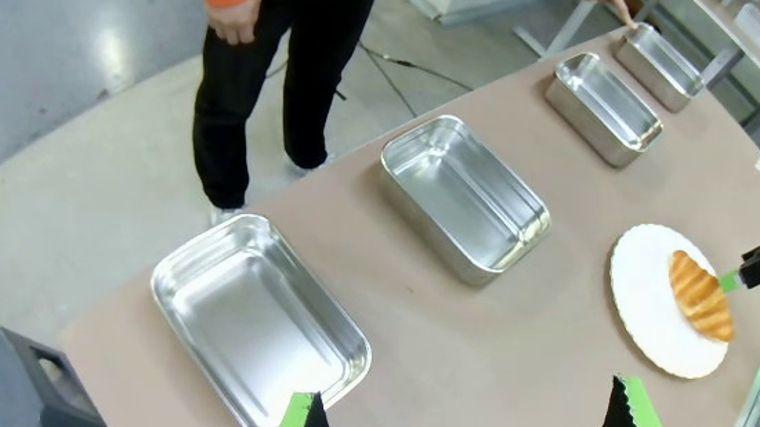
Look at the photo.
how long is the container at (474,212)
19.0 centimeters
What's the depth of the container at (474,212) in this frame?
59.2 centimeters
